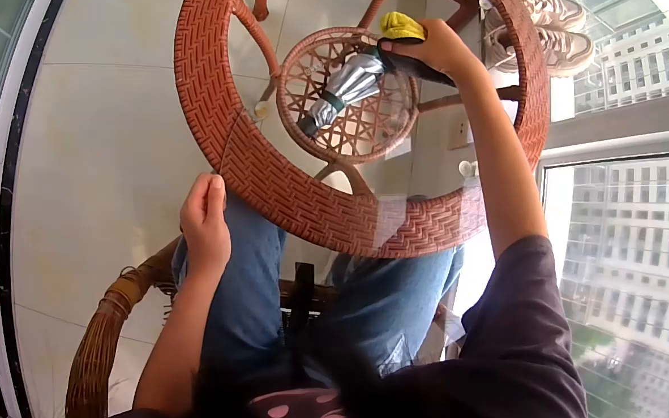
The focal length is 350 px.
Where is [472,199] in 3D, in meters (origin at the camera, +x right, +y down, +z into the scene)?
(0.183, -0.012, 0.438)

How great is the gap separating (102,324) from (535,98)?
671 mm

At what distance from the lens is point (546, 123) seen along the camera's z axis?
0.462 m

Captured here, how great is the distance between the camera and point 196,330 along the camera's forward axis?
0.334 m

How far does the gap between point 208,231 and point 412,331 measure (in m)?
0.309

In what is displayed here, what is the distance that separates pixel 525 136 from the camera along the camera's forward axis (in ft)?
1.485

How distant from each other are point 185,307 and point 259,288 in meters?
0.117

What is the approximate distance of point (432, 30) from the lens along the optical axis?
0.371 meters

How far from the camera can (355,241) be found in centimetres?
41.4

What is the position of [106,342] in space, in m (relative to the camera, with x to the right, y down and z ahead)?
(-0.259, 0.152, 0.312)

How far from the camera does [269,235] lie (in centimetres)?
44.1

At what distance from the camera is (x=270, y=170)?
387 mm

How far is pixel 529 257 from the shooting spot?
266 mm

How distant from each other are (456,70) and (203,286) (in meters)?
0.366

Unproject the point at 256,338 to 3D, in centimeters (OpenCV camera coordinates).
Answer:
(-10.7, 17.8, 44.7)

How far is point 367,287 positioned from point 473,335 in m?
0.234

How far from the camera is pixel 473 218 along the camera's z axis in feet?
1.443
